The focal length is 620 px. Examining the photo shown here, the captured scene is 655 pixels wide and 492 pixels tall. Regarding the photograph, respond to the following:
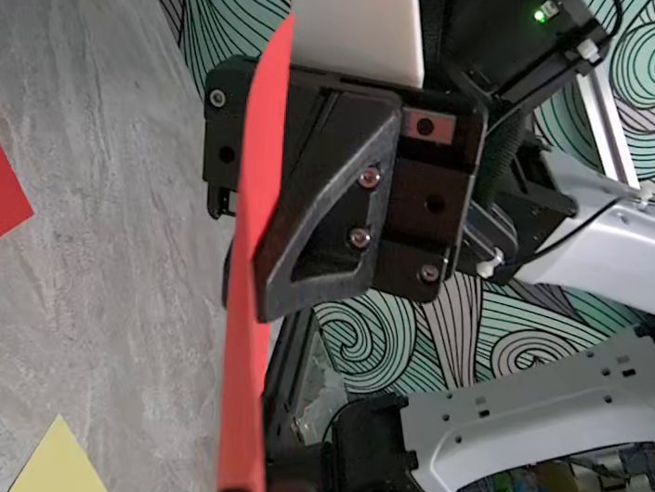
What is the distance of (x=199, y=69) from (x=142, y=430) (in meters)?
0.474

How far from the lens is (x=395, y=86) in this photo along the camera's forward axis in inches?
9.09

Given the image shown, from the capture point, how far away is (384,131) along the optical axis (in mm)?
213

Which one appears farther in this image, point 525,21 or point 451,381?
point 451,381

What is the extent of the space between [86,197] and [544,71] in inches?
13.05

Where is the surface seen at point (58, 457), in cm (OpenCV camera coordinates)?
(-16.0, 11.5, 37.2)

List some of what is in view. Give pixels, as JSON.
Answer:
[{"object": "paper", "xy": [248, 271]}]

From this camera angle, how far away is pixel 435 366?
92.0 cm

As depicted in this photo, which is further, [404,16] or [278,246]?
[404,16]

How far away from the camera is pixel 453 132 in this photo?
9.16 inches

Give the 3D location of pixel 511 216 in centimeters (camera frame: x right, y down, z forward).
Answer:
(9.5, -1.7, 34.3)

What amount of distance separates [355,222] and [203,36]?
1.995 feet

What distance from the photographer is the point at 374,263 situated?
0.789 ft

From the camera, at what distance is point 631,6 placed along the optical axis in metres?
0.705

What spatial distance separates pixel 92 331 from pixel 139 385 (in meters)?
0.060

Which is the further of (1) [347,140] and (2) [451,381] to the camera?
(2) [451,381]

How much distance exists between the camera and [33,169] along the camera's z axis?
1.342 ft

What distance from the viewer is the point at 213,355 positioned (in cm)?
58.1
